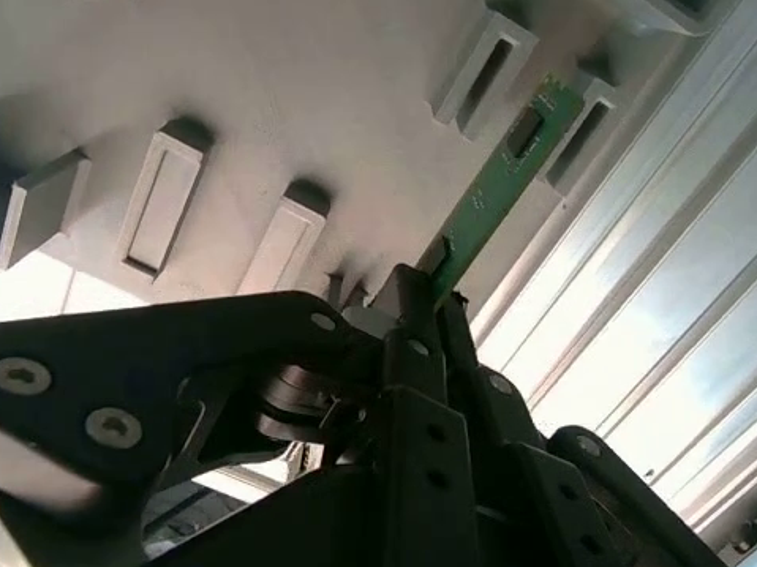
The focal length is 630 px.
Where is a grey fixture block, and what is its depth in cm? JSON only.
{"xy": [495, 54], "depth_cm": 18.9}
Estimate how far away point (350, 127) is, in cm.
21.9
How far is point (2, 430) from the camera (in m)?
0.067
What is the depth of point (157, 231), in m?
0.233
